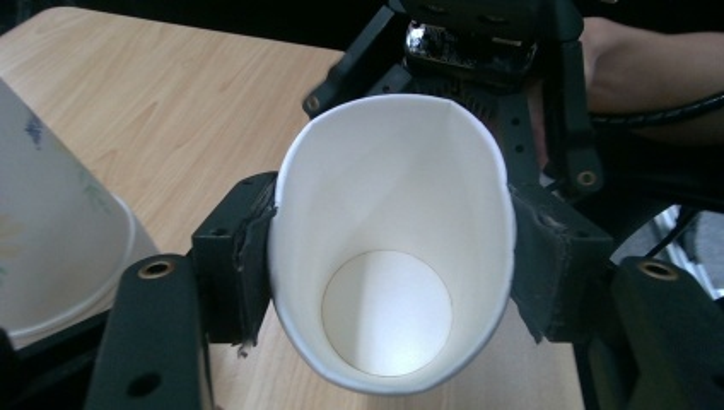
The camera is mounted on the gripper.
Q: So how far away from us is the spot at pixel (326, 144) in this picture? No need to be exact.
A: approximately 11 cm
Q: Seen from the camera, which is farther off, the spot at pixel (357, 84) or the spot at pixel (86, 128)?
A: the spot at pixel (86, 128)
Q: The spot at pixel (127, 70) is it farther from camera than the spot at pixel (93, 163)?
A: yes
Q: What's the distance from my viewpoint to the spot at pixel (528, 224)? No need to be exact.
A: approximately 9 cm
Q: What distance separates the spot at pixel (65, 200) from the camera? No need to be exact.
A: approximately 13 cm
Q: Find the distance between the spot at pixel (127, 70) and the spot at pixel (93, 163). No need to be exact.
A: approximately 14 cm
